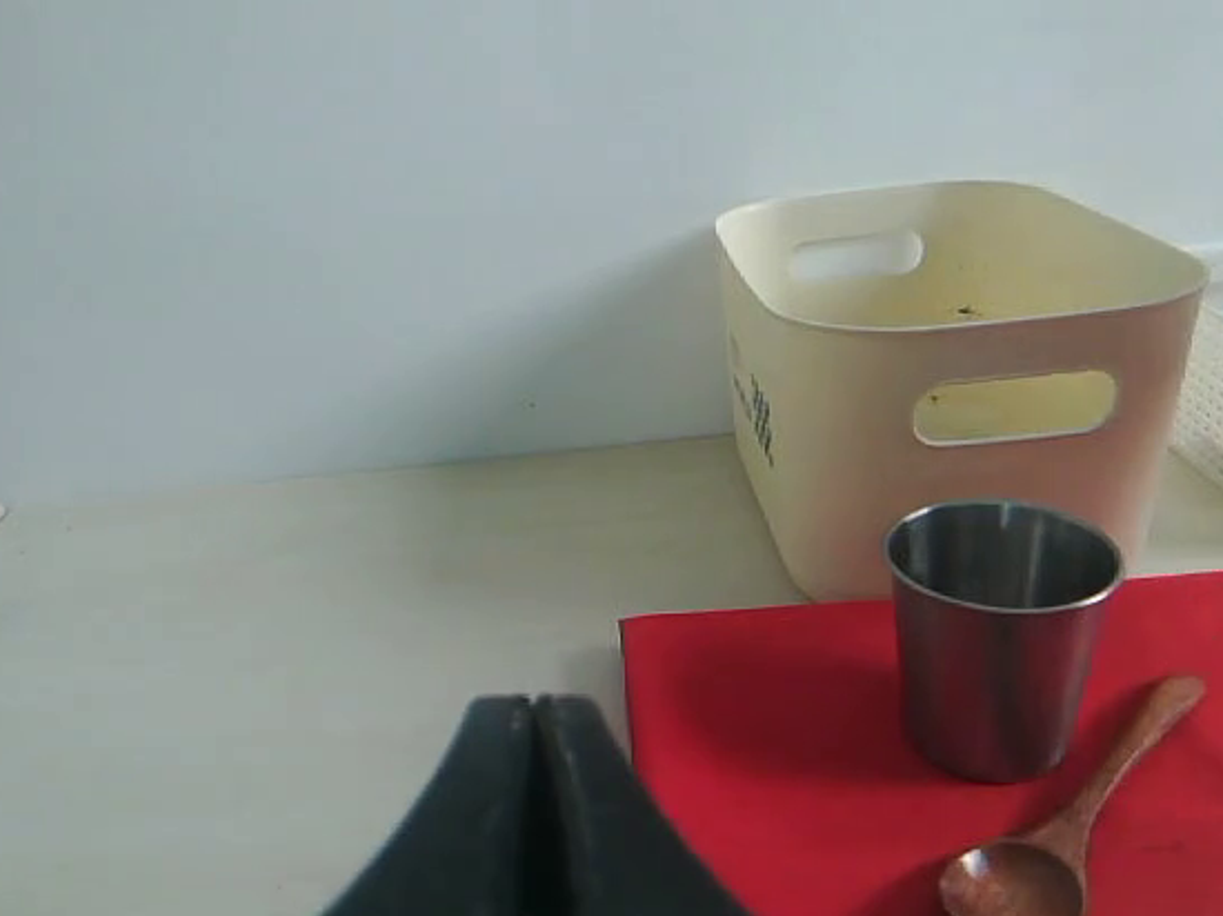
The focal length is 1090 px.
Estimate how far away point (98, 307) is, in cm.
64.0
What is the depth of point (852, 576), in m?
0.48
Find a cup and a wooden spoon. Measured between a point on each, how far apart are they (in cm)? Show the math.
Cup: pixel (1003, 588), depth ≈ 39.6 cm
Wooden spoon: pixel (1017, 890), depth ≈ 32.6 cm
Gap in the image plane ≈ 8.7 cm
Depth gap = 39.6 - 32.6 = 7.0 cm
Straight-line distance = √(gap in the image plane² + depth gap²) = √(8.7² + 7.0²) = 11.2 cm
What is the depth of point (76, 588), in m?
0.60
